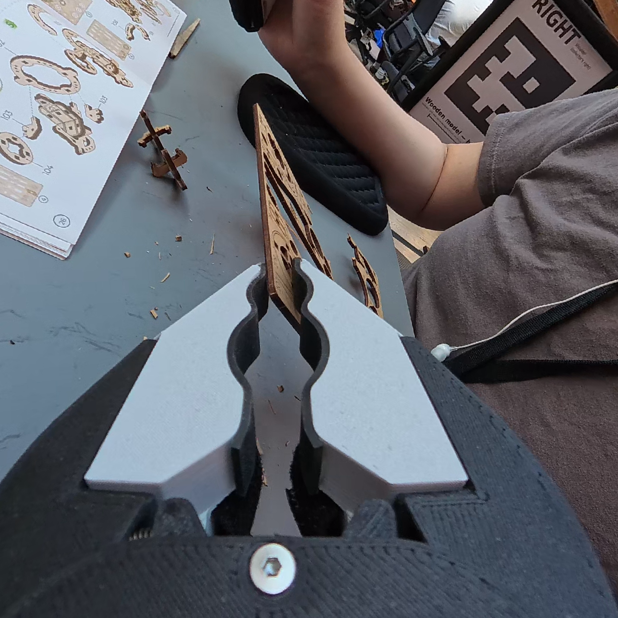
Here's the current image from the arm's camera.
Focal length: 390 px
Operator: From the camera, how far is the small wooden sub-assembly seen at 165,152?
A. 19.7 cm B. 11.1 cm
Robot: A. 19.7 cm
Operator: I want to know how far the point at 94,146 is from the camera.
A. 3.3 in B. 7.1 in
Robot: B. 7.1 in
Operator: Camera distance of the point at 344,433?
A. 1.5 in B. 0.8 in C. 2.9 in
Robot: C. 2.9 in
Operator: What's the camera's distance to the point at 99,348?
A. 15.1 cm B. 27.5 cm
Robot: A. 15.1 cm
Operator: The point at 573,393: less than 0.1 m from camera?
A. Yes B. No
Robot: B. No
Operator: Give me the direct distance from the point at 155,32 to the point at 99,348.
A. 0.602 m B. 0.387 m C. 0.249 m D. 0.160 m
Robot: C. 0.249 m
